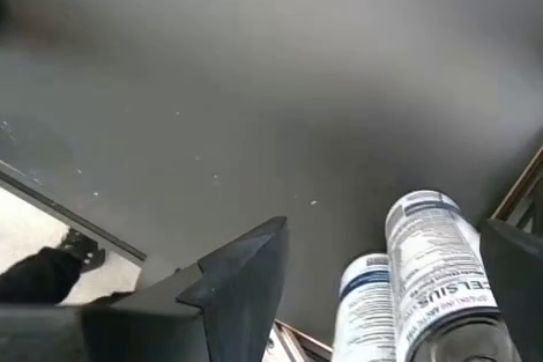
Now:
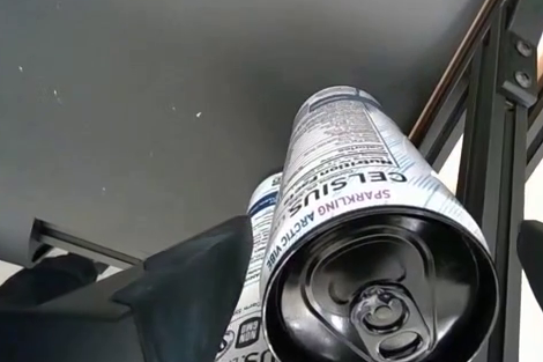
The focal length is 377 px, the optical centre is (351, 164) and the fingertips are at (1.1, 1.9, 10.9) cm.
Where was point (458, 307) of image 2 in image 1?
out of view
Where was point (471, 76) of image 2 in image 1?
[537, 196]
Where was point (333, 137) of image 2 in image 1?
[436, 247]
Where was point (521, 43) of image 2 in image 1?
out of view
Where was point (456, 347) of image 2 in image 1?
out of view
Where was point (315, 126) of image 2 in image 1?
[417, 233]
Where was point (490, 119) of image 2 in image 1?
out of view
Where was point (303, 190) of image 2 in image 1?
[425, 289]
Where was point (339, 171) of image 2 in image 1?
[449, 278]
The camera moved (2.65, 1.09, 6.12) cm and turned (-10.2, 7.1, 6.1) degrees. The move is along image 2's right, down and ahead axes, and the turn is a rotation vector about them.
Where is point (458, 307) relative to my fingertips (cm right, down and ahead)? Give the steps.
In image 1: out of view, so can't triangulate
Depth by eye ≈ 9.2 cm
Right of the camera = (x - centre x) × depth / focal length = (458 - 351) × 9.2 / 377 = 2.6 cm
Down from the camera = (y - centre y) × depth / focal length = (307 - 164) × 9.2 / 377 = 3.5 cm
Offset = (right, down, depth) - fingertips = (2.6, 3.5, 9.2) - (1.1, 1.9, 10.9) = (1.5, 1.6, -1.7) cm
Would closing now pinch that exact spot? yes
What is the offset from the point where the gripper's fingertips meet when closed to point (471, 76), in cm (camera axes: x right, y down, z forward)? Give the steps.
In image 1: (537, 196)
Lens distortion: small
Corrected for the turn = (537, 196) rotated by (10.2, -7.1, -6.1) degrees = (481, 112)
Parallax in y = 112 - 76 = 36 px
Pixels from centre = 112 - 164 = -52 px
Depth = (focal length × move down - pixels from centre × move ahead) / parallax = (377 × 1.09 - (-52) × 6.12) / 36 = (410.93 - (-318.24)) / 36 = 729.17 / 36 = 20.3 cm
Right of the camera = (x - centre x) × depth / focal length = (471 - 351) × 20.3 / 377 = 6.5 cm
Down from the camera = (y - centre y) × depth / focal length = (76 - 164) × 20.3 / 377 = -4.7 cm
Offset = (right, down, depth) - fingertips = (6.5, -4.7, 20.3) - (1.1, 1.9, 10.9) = (5.4, -6.6, 9.4) cm
Would closing now pinch that exact spot? no
